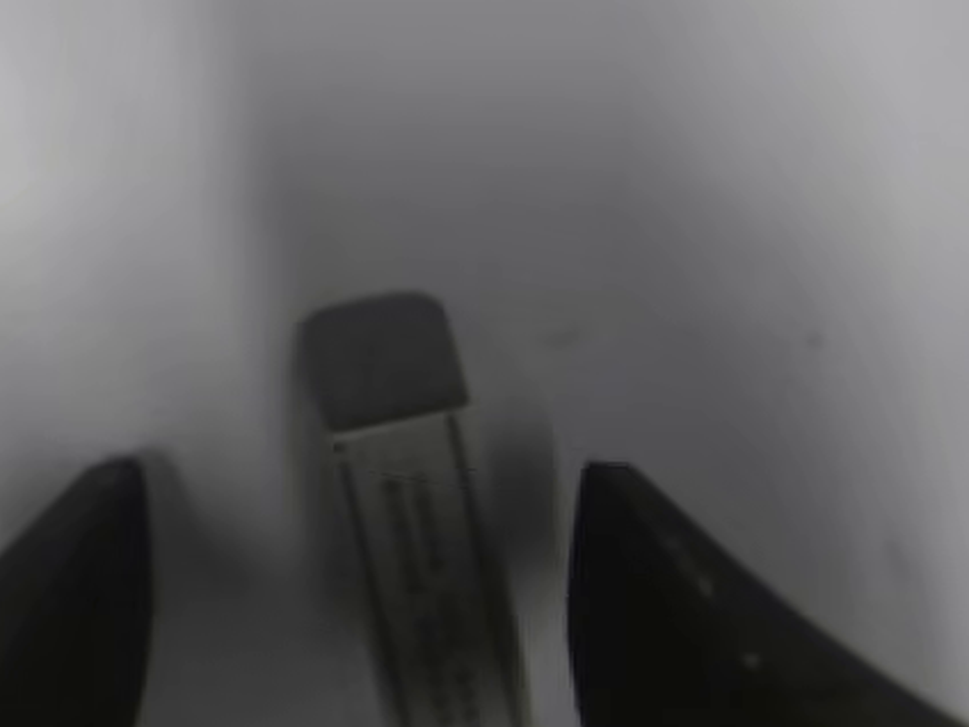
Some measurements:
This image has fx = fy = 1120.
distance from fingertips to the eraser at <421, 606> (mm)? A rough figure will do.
11 millimeters
